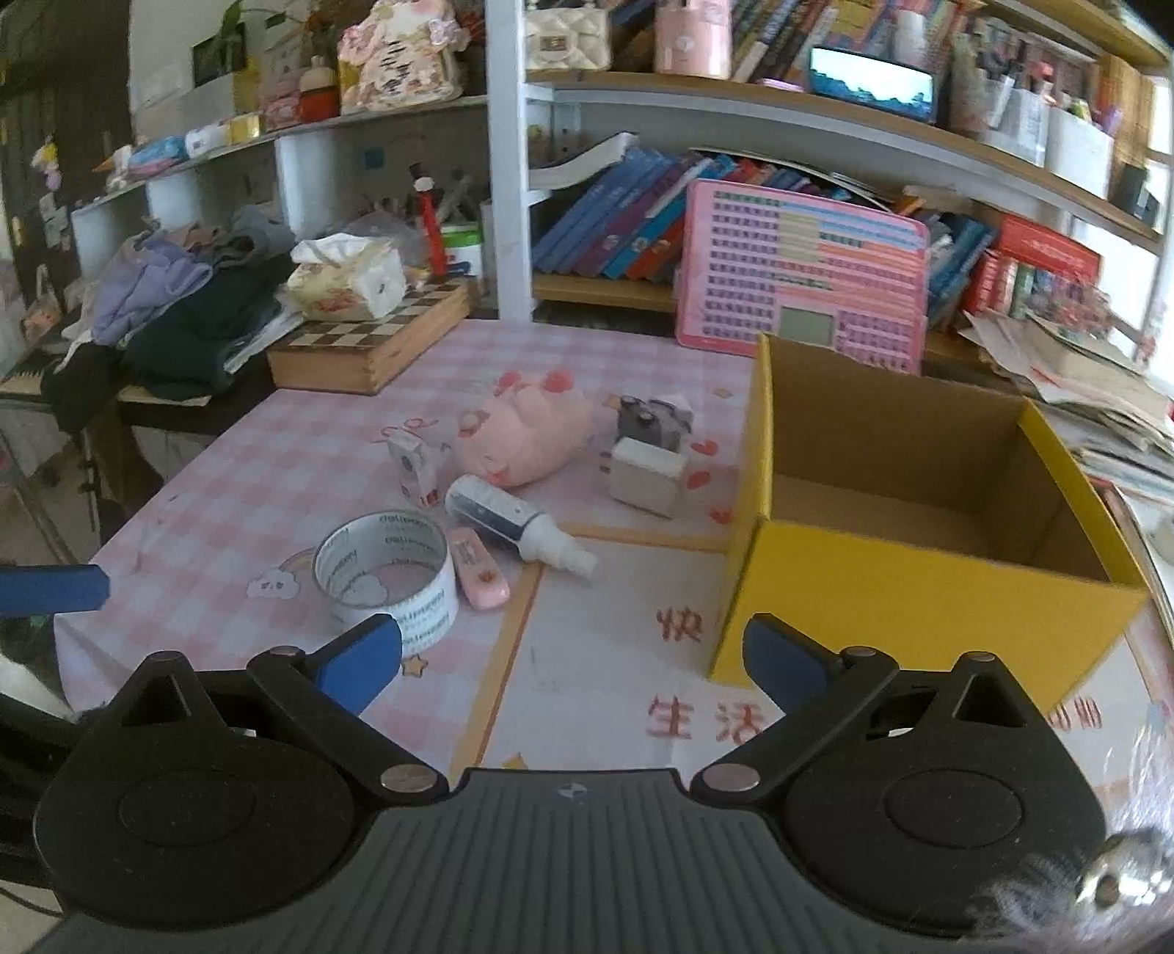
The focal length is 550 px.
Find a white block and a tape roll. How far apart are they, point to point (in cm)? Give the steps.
White block: at (646, 475), depth ≈ 38.1 cm
Tape roll: at (389, 538), depth ≈ 34.4 cm
Gap in the image plane ≈ 17.6 cm
Depth gap = 38.1 - 34.4 = 3.7 cm
Distance = √(gap in the image plane² + depth gap²) = √(17.6² + 3.7²) = 18.0 cm
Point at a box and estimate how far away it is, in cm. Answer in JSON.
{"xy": [923, 521], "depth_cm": 38.5}
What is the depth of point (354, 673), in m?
0.10
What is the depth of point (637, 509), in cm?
40.2
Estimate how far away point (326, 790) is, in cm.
5.1
